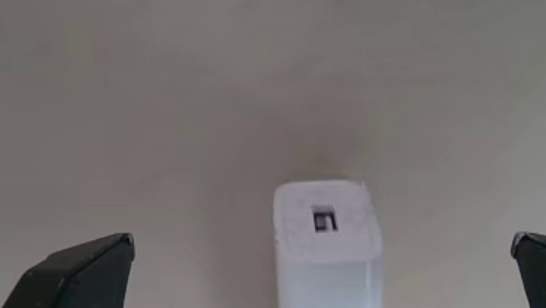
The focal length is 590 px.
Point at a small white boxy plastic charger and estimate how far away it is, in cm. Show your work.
Location: (327, 304)
Opposite edges: (278, 305), (381, 300)
Size in pixels = sqrt((381 - 278)^2 + (305 - 300)^2) = 103 px
Physical size: about 2.1 cm
Depth = focal length * physical size / size in pixels = 590 * 2.1 / 103 = 12.0 cm
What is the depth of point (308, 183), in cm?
13.3
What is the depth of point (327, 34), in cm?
12.9
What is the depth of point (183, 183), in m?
0.143
